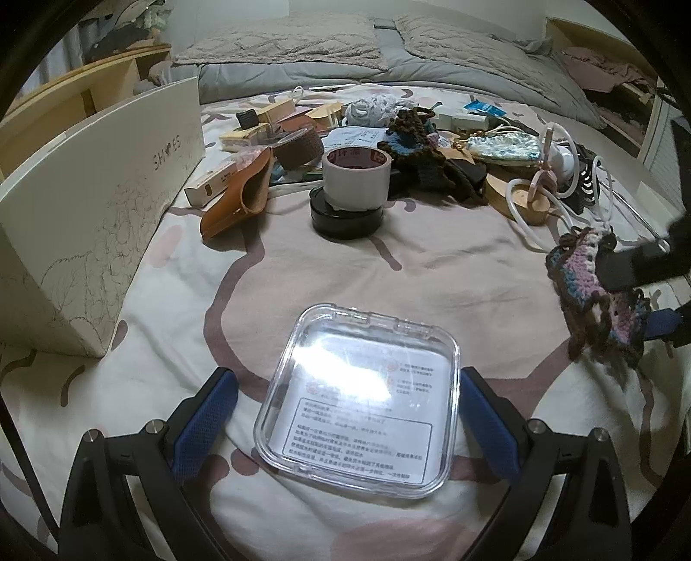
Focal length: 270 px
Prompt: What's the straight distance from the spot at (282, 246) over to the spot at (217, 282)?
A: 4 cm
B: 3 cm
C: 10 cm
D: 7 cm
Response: A: 4 cm

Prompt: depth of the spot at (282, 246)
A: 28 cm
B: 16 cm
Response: B: 16 cm

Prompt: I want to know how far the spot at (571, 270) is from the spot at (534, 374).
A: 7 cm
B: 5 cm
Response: A: 7 cm

